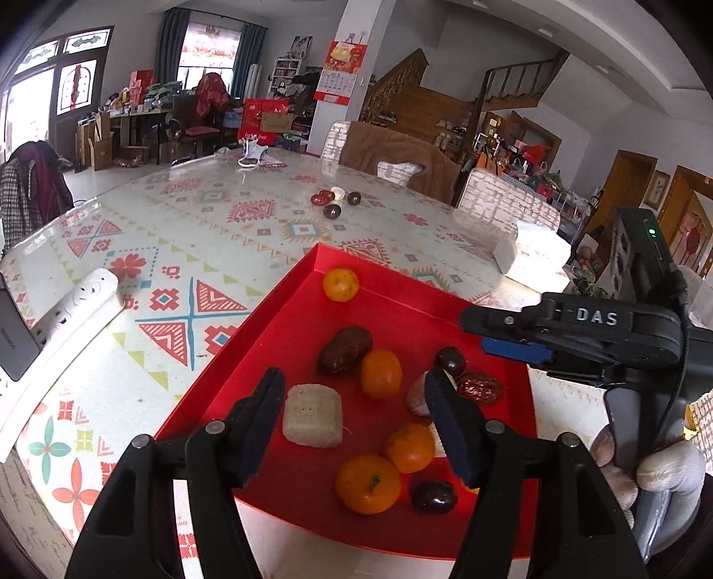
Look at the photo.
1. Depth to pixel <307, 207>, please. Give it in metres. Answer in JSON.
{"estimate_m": 0.43}
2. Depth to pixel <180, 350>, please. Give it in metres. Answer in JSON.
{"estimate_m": 0.18}
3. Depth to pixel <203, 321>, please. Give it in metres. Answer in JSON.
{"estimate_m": 0.21}
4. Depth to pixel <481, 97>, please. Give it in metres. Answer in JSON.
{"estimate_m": 2.66}
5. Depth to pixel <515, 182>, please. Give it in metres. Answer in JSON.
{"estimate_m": 2.29}
